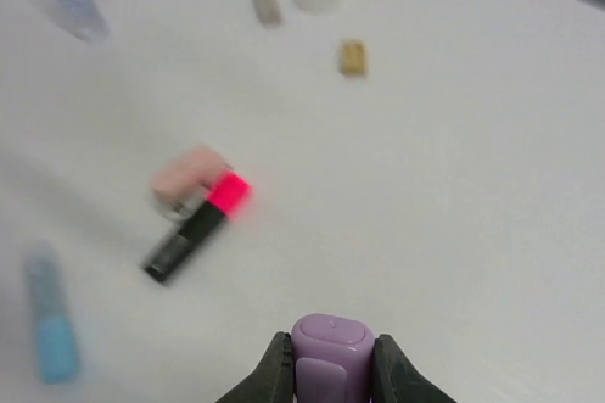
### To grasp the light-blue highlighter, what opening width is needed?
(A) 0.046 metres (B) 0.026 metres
(B)

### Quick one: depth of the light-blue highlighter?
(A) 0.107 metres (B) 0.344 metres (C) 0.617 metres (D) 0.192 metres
(B)

